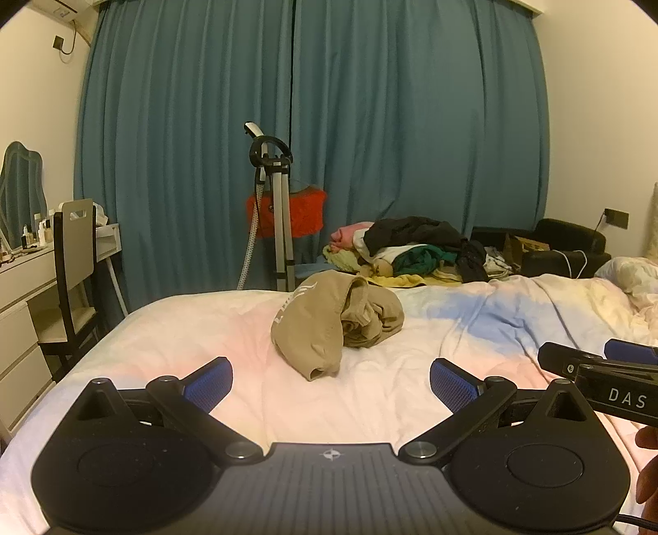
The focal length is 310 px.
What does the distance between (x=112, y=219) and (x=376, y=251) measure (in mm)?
1593

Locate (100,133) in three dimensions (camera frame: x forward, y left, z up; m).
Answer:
(1.359, 1.489, 0.952)

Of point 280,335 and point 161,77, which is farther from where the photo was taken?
point 161,77

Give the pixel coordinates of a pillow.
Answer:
(629, 272)

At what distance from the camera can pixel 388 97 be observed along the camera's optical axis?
1.53m

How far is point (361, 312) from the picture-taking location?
0.46 metres

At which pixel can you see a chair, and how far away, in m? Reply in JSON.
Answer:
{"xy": [72, 272], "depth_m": 0.927}

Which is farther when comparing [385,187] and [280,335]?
[385,187]

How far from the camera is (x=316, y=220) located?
135.3 centimetres

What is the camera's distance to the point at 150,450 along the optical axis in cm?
5.1

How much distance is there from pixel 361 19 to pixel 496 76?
0.94 meters

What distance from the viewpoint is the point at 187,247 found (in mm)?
1651

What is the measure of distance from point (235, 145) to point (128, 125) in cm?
76.0

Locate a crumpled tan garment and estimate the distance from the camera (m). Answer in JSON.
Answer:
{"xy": [335, 323], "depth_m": 0.446}

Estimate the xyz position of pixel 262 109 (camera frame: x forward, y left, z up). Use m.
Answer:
(1.501, 0.396, 0.969)

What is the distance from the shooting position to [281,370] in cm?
43.6

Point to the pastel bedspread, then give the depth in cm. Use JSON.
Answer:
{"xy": [411, 395], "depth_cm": 36.8}

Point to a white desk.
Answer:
(25, 284)

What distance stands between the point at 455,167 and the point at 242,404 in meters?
1.73

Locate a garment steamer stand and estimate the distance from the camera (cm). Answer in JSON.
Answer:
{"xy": [278, 204], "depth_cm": 114.2}

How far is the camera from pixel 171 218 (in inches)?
62.46

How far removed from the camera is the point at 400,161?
5.446 ft
